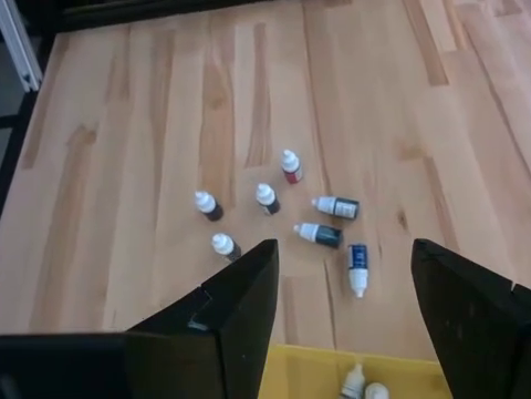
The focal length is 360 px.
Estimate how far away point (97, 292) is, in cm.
36.1
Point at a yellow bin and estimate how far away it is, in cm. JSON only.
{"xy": [304, 370], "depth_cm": 31.4}
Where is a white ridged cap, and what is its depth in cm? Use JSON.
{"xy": [266, 192], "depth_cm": 35.0}
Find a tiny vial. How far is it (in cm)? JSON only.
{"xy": [339, 206], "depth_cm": 35.9}
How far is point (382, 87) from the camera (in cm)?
44.1
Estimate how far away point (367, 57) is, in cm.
46.5
